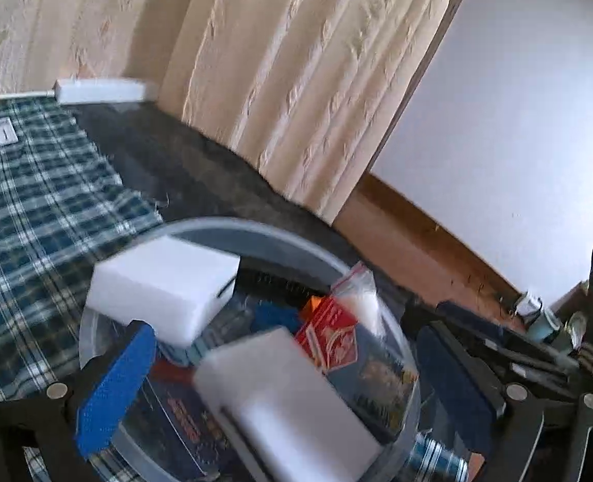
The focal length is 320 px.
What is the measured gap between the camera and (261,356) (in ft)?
0.462

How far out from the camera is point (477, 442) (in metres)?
0.060

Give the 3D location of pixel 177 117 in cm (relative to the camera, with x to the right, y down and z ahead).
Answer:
(-19.2, -20.0, 45.8)

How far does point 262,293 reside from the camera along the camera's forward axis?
0.777 ft

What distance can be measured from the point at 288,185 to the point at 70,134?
826 millimetres

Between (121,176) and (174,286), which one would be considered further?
(121,176)

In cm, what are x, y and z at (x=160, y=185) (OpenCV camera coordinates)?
(-14.2, -5.8, 30.6)

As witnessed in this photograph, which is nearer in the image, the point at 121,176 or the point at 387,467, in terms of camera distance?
the point at 387,467

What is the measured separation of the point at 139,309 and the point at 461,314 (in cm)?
20.8

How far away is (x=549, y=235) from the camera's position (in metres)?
2.011

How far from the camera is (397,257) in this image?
6.856 ft

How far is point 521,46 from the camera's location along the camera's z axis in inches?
61.86

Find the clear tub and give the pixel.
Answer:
(398,323)

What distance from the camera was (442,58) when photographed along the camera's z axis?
191.4 centimetres

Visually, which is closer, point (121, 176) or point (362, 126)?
point (121, 176)

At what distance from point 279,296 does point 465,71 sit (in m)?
2.454

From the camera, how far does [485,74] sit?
71.32 inches

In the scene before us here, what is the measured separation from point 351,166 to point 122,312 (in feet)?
4.480

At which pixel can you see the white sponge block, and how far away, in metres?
(290,423), 0.120 metres
